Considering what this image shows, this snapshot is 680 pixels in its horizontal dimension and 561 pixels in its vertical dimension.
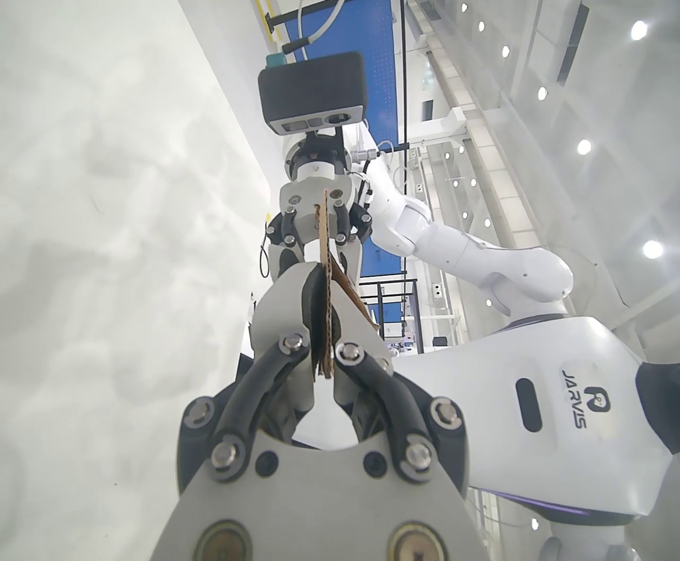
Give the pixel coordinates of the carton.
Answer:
(324, 251)

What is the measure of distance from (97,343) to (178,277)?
0.401ft

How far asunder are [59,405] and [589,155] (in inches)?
198.86

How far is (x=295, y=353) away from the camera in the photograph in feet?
0.28

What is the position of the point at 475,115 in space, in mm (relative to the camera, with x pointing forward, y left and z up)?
(4882, -3013, 3401)

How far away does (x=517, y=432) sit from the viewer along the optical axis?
1.089ft

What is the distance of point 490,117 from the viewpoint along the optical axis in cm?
470.1

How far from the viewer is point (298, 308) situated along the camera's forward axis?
0.10 metres

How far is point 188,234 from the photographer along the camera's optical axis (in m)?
0.35

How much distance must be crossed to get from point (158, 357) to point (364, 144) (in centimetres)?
34.2

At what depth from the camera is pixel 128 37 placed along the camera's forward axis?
0.26m

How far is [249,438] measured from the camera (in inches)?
2.45

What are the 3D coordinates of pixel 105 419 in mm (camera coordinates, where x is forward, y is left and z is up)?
(222, 204, -125)

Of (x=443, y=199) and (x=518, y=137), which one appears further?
(x=443, y=199)

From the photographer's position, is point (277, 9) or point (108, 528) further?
point (277, 9)

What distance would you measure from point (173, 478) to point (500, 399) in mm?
450

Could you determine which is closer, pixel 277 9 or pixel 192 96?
pixel 192 96

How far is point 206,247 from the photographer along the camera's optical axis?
1.265ft
